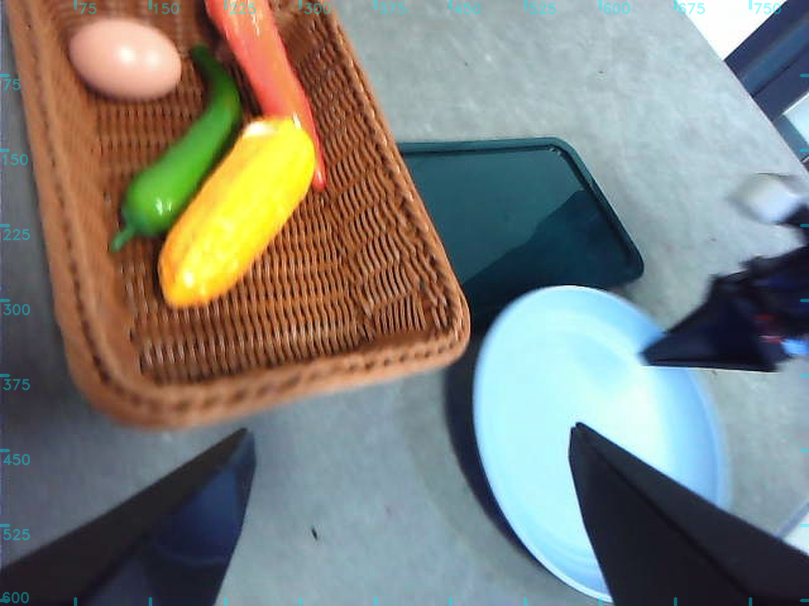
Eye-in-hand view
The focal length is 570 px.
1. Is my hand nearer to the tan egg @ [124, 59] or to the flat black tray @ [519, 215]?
The tan egg.
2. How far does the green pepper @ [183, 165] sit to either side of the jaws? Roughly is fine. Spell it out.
Left one hundred twenty-eight millimetres.
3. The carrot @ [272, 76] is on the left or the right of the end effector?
Left.
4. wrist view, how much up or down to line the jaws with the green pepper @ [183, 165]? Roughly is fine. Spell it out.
Up thirty-one millimetres.
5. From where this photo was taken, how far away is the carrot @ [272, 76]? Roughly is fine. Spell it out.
Three hundred seventy-two millimetres.
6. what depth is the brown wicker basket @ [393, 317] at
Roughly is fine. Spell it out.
Three hundred forty-nine millimetres.
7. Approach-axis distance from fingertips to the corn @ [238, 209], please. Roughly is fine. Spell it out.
One hundred ninety-six millimetres.
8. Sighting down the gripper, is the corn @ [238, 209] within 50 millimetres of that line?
No.
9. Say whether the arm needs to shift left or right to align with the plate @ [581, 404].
Right.
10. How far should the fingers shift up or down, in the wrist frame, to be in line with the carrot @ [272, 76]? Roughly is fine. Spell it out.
Up seventy-nine millimetres.
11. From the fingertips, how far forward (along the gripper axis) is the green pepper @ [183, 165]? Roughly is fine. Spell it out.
Two hundred twenty millimetres.
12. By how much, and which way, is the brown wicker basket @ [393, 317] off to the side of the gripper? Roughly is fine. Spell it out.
Left thirteen millimetres.
